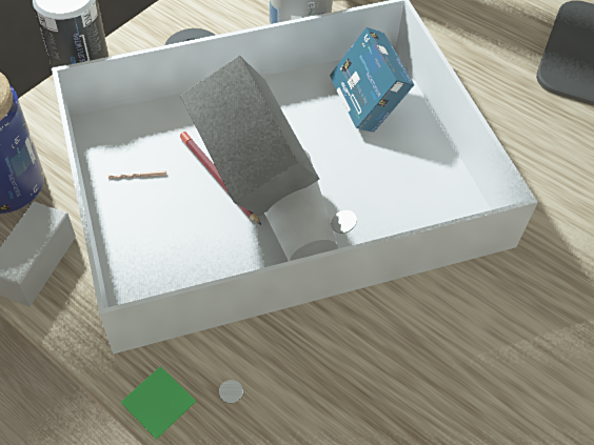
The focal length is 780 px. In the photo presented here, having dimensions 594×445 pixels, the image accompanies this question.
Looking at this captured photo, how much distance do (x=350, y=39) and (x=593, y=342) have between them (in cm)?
41.7

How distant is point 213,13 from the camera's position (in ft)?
3.155

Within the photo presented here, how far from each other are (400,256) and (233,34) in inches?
12.12

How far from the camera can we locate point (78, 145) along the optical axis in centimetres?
82.7

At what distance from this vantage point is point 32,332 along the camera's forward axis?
2.304ft

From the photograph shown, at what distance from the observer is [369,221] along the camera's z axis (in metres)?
0.785

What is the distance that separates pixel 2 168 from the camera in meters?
0.719

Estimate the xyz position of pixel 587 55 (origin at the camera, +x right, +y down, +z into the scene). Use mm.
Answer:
(340, -197, 925)

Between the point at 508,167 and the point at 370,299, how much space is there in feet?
0.591

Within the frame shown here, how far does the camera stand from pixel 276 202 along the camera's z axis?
728mm

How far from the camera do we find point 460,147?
830 millimetres

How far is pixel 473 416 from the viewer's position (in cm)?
67.8

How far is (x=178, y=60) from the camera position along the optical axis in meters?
0.835

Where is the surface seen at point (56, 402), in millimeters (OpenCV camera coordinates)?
(-494, 369, 1587)

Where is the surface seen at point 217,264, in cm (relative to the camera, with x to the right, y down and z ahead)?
(-7.7, 4.0, 74.9)
